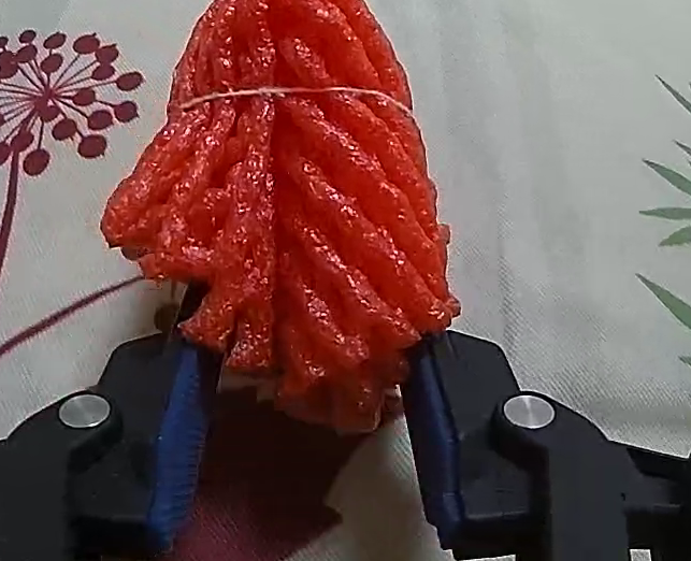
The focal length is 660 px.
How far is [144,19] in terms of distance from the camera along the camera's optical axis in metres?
0.182

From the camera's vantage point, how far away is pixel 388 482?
0.422ft

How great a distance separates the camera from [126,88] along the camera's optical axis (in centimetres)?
16.8

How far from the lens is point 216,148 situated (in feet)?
0.323

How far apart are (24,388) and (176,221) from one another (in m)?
0.061

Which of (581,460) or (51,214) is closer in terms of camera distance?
(581,460)

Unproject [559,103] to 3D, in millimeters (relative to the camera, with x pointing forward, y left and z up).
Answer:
(185, -64, 50)

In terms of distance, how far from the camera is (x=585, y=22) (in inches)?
8.13

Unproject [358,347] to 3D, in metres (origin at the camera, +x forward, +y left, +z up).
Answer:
(0.097, -0.002, -0.010)

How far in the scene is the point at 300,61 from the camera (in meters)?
0.100

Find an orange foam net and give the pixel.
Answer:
(299, 205)

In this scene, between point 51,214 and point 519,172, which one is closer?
point 51,214

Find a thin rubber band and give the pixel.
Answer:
(241, 94)

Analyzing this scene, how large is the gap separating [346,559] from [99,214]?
0.094 m

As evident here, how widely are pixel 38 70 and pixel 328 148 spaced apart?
0.115 metres

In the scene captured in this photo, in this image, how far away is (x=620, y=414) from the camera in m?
0.141

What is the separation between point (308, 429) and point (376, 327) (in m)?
0.043

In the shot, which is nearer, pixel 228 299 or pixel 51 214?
pixel 228 299

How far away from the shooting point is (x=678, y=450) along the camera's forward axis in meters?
0.137
